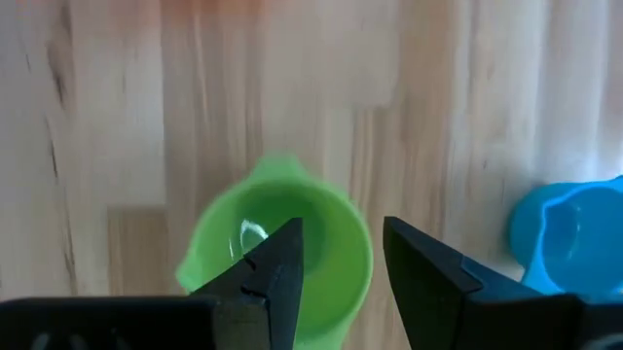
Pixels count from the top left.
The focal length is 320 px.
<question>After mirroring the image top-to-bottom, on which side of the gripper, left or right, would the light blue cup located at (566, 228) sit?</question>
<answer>right</answer>
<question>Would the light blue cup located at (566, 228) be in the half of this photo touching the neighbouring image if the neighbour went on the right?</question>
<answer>yes</answer>
